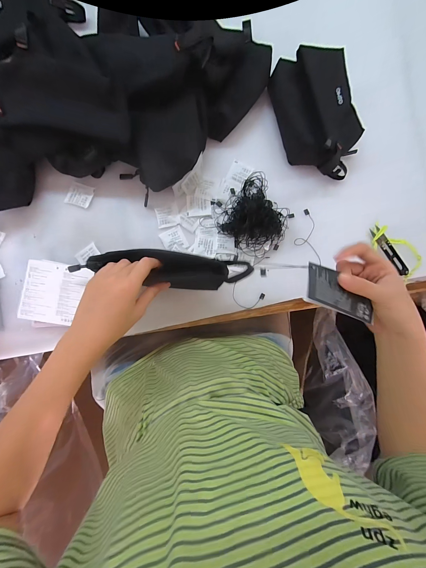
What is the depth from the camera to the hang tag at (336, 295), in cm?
27.5
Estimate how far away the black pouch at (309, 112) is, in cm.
41.0
